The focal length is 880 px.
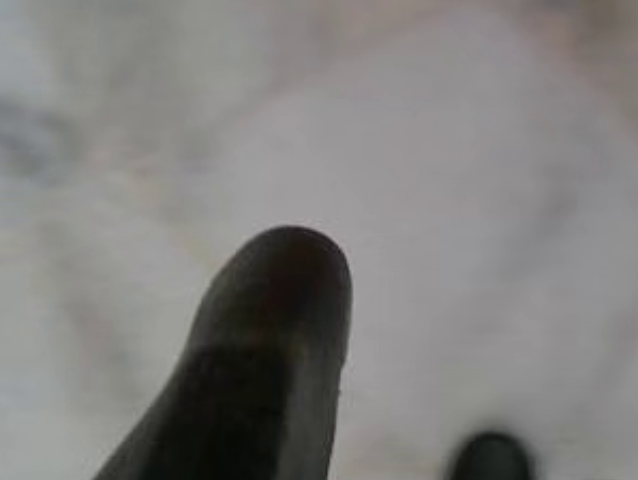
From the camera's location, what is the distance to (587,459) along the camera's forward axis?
60.5 cm

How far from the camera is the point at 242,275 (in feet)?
0.31

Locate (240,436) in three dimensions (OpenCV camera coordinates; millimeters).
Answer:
(-6, 14, 65)

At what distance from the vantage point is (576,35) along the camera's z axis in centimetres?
64.9

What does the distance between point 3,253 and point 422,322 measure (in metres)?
0.32

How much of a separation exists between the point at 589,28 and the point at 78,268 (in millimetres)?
430

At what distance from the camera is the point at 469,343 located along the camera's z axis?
0.63m

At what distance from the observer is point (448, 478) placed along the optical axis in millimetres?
621

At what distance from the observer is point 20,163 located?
69.7 centimetres

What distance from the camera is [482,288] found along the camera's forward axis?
2.062ft

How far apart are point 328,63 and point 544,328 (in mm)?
259

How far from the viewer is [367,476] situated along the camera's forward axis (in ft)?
2.07

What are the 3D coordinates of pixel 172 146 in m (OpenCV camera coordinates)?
(-0.109, -0.071, 0.677)

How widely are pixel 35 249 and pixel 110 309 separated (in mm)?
74

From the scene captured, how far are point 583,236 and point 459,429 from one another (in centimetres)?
16.8

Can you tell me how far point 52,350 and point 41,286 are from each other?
49 millimetres

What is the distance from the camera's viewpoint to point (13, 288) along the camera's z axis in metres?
0.69

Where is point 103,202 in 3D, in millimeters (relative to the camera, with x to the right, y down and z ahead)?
(-160, -28, 681)
